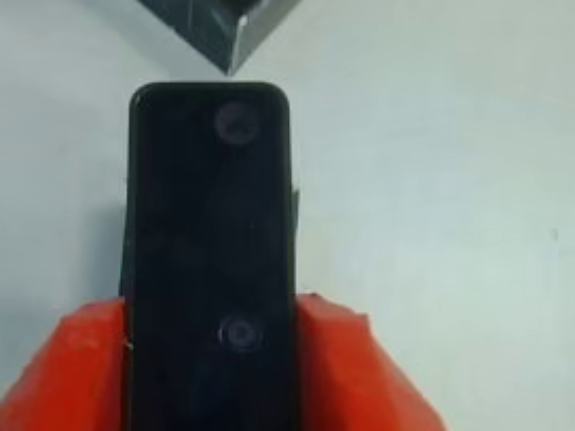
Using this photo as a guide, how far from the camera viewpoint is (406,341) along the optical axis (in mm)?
206

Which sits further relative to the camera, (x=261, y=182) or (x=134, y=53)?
(x=134, y=53)

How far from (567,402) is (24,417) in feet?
0.612

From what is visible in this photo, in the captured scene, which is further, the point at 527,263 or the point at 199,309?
the point at 527,263

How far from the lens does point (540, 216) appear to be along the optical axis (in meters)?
0.230

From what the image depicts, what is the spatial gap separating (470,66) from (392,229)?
6.5 centimetres

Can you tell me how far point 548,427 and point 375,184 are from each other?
0.097 m

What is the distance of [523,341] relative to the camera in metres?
0.214

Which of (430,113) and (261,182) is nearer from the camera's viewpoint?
(261,182)

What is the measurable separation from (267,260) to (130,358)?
0.029 m

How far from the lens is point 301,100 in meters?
0.225

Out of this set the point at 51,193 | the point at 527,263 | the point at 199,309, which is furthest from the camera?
the point at 527,263

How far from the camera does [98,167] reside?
0.202m

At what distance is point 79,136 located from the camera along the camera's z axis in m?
0.204

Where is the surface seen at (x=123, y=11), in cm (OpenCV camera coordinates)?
(-5.4, -6.5, 22.1)

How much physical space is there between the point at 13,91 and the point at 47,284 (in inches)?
2.48

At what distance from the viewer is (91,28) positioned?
0.713 ft

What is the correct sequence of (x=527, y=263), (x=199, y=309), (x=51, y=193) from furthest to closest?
(x=527, y=263) > (x=51, y=193) > (x=199, y=309)

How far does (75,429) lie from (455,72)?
199mm

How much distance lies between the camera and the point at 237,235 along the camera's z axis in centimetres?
11.2

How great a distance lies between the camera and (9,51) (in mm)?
209

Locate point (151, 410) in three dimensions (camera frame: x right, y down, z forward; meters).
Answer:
(-0.022, 0.032, 0.099)

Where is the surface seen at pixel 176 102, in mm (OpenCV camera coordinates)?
(-20, -20, 120)
